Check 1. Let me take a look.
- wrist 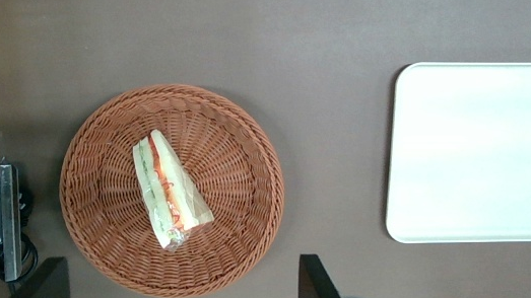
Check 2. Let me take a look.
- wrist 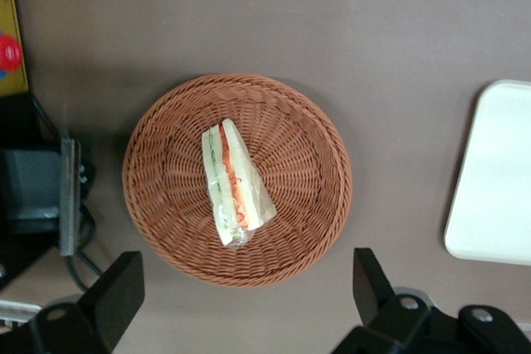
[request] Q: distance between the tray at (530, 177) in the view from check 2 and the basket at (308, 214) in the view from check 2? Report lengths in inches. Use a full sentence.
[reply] The basket at (308, 214) in the view from check 2 lies at a distance from the tray at (530, 177) in the view from check 2 of about 12.8 inches.
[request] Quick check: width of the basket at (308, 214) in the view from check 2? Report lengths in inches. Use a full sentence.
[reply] In reality, the basket at (308, 214) in the view from check 2 is 11.4 inches wide.
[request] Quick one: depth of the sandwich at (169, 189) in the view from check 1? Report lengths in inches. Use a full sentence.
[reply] Relative to the camera, the sandwich at (169, 189) in the view from check 1 sits at a depth of 18.5 inches.
